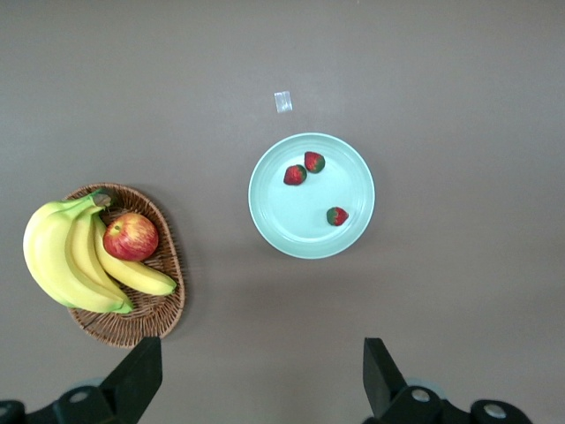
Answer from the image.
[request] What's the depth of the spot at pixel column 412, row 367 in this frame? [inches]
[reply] 23.5
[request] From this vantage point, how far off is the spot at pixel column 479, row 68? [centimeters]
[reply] 52.3
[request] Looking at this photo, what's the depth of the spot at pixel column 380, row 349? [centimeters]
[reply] 13.7
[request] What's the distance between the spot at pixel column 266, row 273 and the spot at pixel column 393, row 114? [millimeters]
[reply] 330
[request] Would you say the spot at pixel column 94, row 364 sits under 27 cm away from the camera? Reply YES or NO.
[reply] NO
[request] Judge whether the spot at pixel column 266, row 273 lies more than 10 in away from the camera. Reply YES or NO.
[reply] YES
